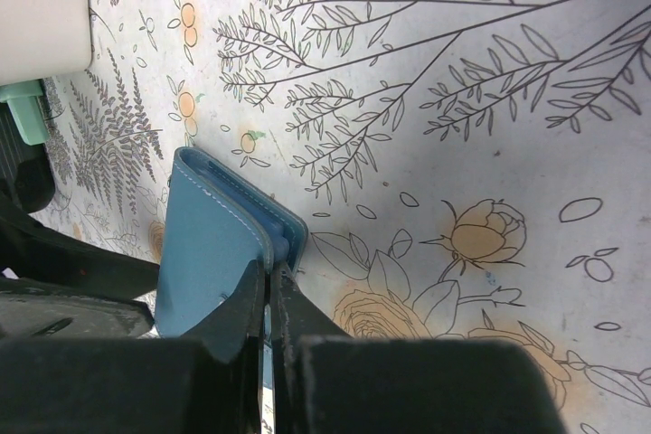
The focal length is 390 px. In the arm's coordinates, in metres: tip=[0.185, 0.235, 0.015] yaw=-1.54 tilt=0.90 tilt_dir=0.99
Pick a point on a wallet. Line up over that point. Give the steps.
Wallet: pixel (231, 228)
Spot straight below the gripper: (291, 258)
Error right in the image ≈ -0.017 m
Error up in the image ≈ 0.014 m
Image right, in the arm's axes = (cos(yaw), sin(yaw)) = (cos(-1.54), sin(-1.54)) = (0.031, -1.000)
Image up, in the arm's axes = (-sin(yaw), cos(yaw)) = (1.000, 0.031)
Move = error right · image right + error up · image up = -0.017 · (0.031, -1.000) + 0.014 · (1.000, 0.031) = (0.013, 0.017) m
Goal = tip + move = (0.185, 0.235) + (0.013, 0.017) = (0.198, 0.252) m
Distance to move = √(0.013² + 0.017²) = 0.021 m
Lined up before the move (within 0.02 m)? 0.021 ≥ 0.02, so no
